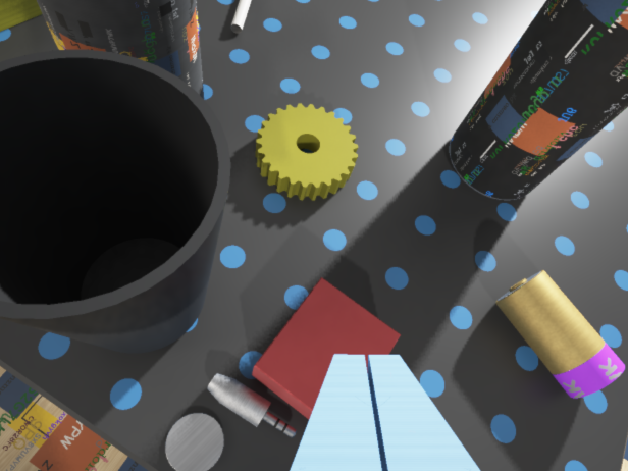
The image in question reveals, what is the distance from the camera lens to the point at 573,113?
0.580 ft

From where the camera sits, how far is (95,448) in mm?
784

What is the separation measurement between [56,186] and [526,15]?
0.33m

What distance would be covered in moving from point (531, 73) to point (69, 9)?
17.4cm

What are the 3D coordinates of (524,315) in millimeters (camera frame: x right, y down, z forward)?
(92, 35, 193)

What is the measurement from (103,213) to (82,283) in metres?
0.03

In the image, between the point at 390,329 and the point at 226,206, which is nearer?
the point at 390,329

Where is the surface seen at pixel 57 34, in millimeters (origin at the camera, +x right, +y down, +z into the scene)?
(-97, -77, 169)

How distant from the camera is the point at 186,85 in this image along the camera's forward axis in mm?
121

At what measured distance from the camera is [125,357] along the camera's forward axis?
177 millimetres

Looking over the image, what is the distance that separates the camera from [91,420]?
6.53 inches

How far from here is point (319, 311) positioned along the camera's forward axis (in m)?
0.17

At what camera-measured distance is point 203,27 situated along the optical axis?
262 millimetres

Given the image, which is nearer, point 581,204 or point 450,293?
point 450,293

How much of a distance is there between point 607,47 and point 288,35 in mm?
176

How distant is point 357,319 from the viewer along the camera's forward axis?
0.575 ft

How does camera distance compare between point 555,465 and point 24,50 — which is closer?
point 555,465
